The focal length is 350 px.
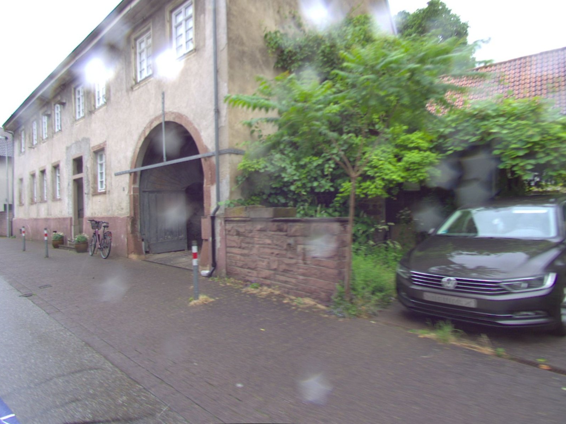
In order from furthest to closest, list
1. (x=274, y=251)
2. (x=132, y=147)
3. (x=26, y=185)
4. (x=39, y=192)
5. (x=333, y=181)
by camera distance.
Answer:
(x=26, y=185)
(x=39, y=192)
(x=132, y=147)
(x=333, y=181)
(x=274, y=251)

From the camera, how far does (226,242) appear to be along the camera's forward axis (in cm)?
725

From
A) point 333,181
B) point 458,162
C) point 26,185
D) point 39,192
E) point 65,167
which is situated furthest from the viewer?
point 26,185

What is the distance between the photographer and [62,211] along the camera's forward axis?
47.3 ft

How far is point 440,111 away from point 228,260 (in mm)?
4597

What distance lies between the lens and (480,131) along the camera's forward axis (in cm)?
724

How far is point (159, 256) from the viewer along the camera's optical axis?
10.3 m

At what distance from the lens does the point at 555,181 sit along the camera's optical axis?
12.2 metres

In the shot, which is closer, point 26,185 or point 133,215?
point 133,215

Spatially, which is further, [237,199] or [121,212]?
[121,212]

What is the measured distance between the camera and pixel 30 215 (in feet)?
59.7

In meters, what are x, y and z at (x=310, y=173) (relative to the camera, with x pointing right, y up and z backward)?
(0.57, 0.80, -7.68)

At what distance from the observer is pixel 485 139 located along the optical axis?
6.74m

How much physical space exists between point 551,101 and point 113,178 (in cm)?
1121

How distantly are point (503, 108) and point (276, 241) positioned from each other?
16.1 ft

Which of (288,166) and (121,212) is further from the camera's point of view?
(121,212)

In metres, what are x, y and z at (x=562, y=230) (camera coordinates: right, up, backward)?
(3.97, -0.25, -5.32)

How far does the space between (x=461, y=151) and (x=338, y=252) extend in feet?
14.7

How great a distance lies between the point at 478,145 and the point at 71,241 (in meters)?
13.7

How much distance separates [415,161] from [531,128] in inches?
72.7

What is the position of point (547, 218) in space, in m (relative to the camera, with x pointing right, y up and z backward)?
(3.86, -0.09, -5.46)

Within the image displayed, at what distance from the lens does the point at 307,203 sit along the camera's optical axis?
790 cm

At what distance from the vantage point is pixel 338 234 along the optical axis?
16.3 feet
